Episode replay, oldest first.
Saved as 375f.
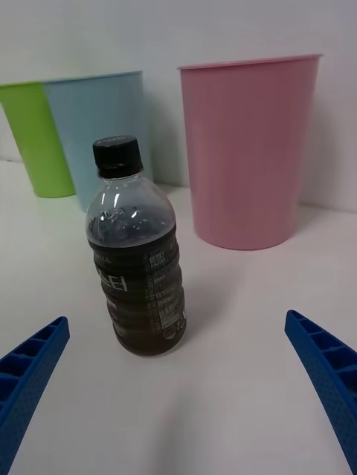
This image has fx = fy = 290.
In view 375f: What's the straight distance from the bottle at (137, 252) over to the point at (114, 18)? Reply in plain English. That's roughly 52.6 cm.
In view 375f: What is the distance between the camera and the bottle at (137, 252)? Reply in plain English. It's roughly 20.0 cm from the lens.
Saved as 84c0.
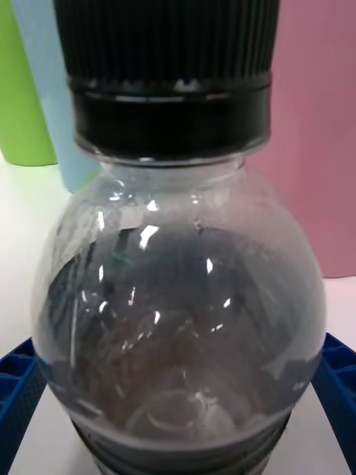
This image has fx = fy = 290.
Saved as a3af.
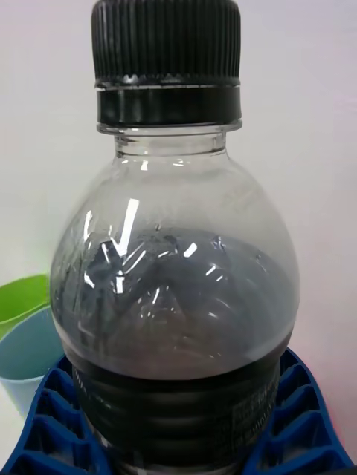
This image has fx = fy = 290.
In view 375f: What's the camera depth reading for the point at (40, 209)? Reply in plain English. 58.5 cm from the camera.
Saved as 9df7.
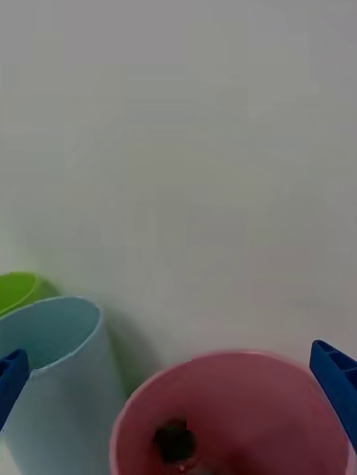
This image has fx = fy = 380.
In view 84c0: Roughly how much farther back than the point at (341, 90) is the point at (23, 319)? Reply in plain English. 4.9 cm more distance.
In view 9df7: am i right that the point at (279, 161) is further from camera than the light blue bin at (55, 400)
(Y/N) N
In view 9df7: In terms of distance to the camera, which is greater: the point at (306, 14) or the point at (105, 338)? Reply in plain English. The point at (105, 338) is further away.
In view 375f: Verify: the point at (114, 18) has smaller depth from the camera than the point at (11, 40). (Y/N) Y
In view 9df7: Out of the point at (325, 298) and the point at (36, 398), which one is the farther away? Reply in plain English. Looks like the point at (36, 398).
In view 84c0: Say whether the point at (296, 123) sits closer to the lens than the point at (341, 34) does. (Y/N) N
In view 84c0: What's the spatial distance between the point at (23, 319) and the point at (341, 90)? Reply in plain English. The distance is about 26.5 cm.
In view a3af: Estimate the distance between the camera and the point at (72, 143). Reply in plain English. 40.0 cm from the camera.
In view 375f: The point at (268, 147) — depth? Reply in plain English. Close to 32.5 cm.
